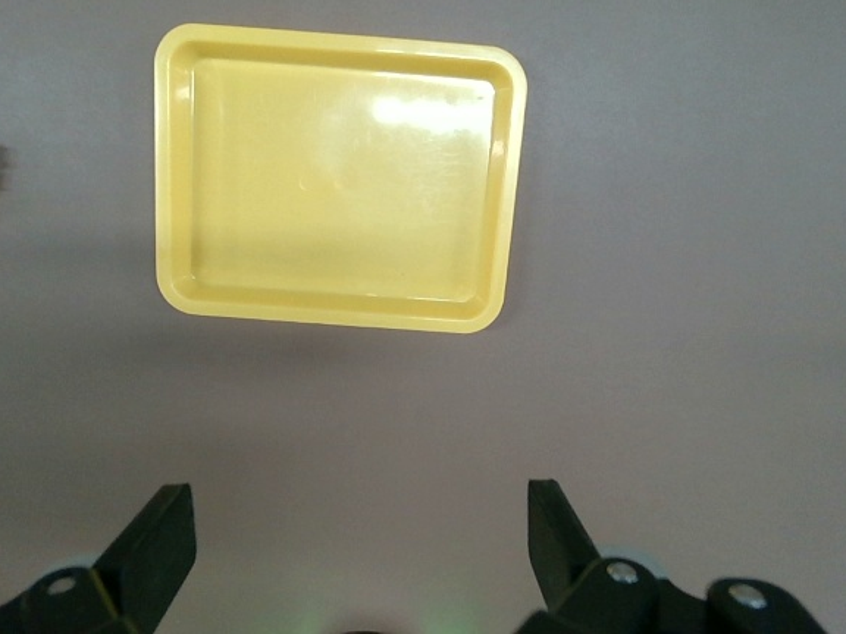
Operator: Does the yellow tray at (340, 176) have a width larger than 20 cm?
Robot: yes
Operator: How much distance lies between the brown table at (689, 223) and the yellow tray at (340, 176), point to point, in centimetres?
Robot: 34.1 cm
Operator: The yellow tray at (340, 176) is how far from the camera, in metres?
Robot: 0.543 m
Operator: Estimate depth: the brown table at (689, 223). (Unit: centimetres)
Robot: 54.9 cm
